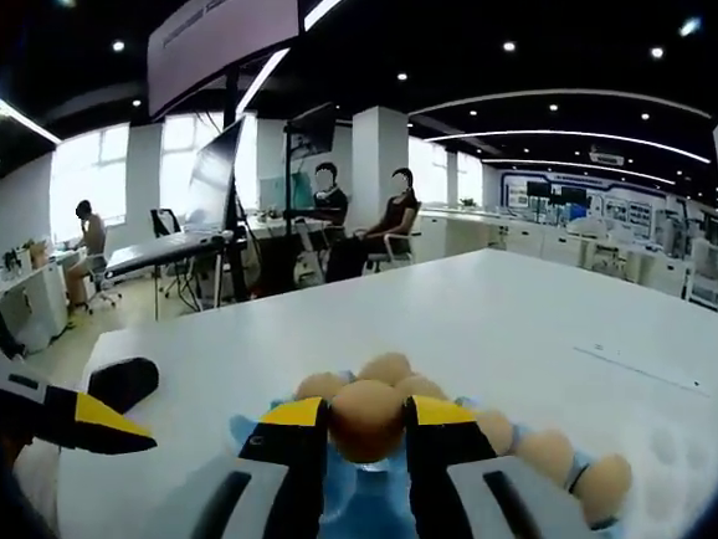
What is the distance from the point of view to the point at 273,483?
0.150 feet

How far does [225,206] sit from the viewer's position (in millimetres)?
448

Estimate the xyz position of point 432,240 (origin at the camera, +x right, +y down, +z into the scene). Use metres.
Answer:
(0.918, -0.366, 3.164)

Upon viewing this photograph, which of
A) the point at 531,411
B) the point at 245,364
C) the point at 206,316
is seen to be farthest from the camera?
the point at 206,316

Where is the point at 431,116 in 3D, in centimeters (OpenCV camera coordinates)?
(145.4, -314.5, 454.4)

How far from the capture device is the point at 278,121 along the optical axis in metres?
4.176

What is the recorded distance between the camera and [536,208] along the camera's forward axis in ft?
15.482

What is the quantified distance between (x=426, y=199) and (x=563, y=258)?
13.597ft

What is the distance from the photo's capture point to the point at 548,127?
356.8 cm

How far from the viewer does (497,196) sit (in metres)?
5.689

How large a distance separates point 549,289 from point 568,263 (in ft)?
6.675

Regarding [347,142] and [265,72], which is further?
[347,142]

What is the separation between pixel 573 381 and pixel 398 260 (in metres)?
2.095

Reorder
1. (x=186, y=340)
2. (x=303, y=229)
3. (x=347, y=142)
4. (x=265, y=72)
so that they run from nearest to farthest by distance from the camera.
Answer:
(x=186, y=340)
(x=303, y=229)
(x=265, y=72)
(x=347, y=142)

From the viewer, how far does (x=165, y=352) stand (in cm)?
26.5

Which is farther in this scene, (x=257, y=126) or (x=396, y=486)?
(x=257, y=126)

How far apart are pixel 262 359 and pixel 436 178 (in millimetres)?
6272

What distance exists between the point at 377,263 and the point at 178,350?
2.058 m

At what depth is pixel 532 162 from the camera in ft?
17.527

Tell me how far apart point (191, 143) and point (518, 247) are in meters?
4.998

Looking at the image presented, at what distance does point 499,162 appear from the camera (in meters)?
5.635

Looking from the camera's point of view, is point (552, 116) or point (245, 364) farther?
point (552, 116)

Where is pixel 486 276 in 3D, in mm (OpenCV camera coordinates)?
(313, 16, 592)
